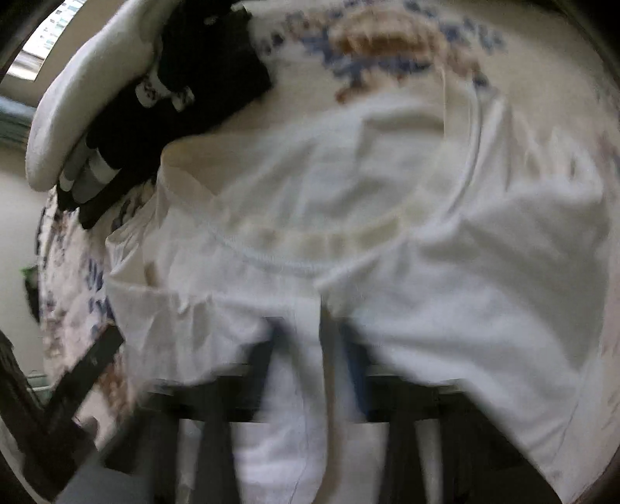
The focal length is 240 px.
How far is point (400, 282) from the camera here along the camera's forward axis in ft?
0.369

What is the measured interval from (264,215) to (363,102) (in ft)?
0.313

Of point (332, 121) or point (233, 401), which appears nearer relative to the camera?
point (233, 401)

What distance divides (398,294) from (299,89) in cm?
15.2

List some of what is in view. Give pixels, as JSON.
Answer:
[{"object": "window", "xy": [54, 27]}]

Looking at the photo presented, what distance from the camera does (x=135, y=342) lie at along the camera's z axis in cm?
15.3

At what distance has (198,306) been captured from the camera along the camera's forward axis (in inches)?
5.53

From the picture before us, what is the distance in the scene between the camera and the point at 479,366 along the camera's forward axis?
91 mm

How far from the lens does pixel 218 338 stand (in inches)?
5.42

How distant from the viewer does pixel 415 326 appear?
0.345 feet

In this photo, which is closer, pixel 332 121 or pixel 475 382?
pixel 475 382

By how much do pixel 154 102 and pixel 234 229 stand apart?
0.412 ft

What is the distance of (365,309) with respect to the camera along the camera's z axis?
11.3 cm

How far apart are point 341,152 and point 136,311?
0.604ft

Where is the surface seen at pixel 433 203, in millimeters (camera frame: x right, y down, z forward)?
(62, -31, 112)

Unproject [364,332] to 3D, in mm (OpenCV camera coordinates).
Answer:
(25, 33, 110)

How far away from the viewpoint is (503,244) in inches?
3.66

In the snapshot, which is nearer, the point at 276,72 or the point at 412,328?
the point at 412,328
